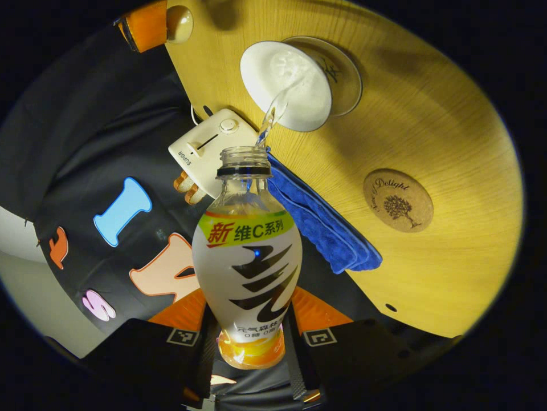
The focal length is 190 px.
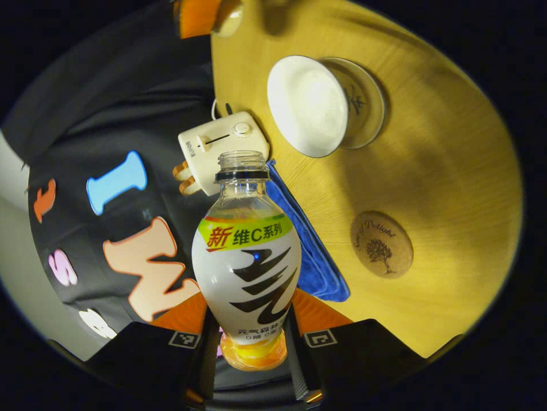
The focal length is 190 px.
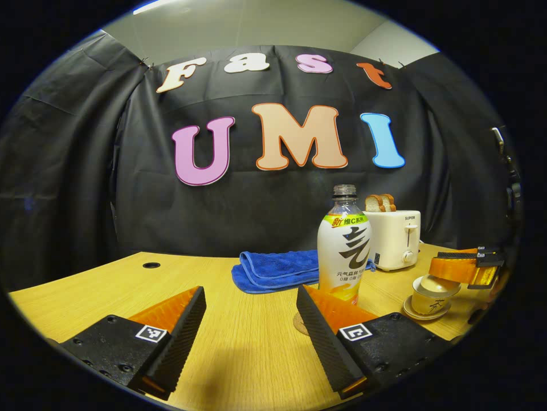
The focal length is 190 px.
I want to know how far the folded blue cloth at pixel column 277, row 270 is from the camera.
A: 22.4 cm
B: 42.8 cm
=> B: 42.8 cm
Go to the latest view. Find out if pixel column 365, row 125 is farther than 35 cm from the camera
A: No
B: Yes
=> B: Yes
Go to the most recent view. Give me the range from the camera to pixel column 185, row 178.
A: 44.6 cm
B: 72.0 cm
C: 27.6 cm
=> B: 72.0 cm
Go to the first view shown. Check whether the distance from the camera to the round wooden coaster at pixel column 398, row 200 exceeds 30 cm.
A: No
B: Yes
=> A: No
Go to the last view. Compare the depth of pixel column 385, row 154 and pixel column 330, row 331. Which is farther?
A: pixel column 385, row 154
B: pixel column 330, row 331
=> A: pixel column 385, row 154
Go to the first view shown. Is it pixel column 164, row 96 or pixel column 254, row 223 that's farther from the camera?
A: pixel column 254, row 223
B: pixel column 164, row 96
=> B: pixel column 164, row 96
